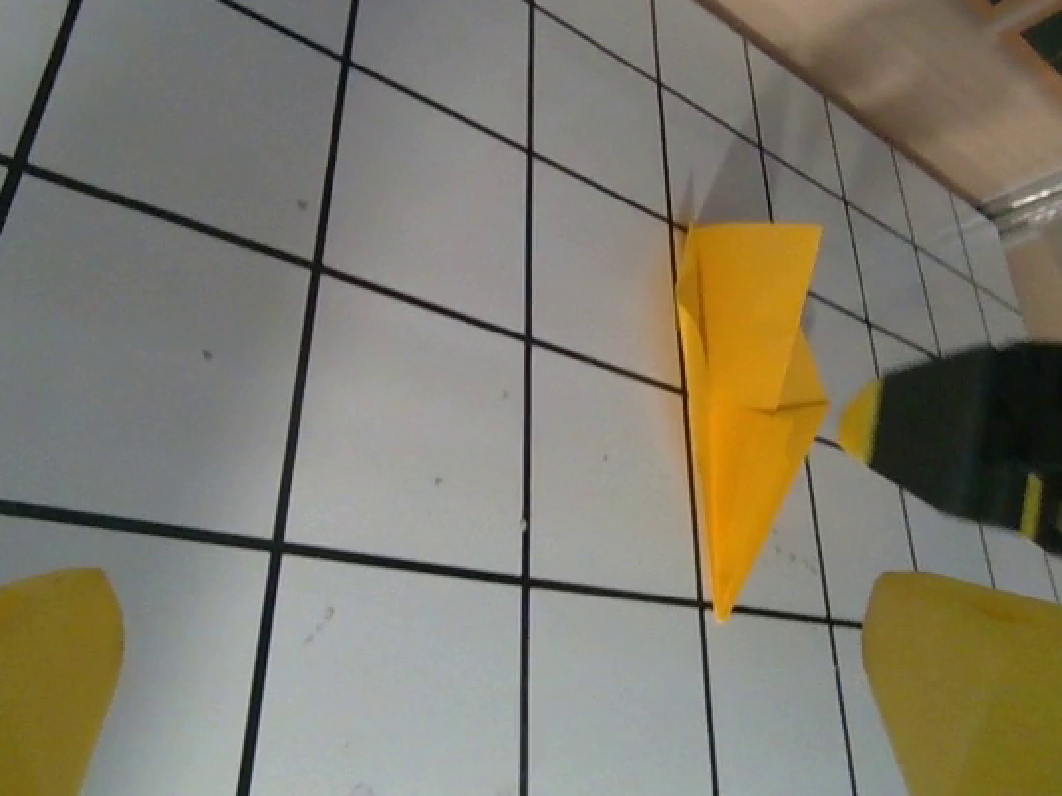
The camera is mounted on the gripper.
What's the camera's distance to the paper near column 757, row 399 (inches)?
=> roughly 14.9 inches
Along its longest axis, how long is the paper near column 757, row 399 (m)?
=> roughly 0.156 metres
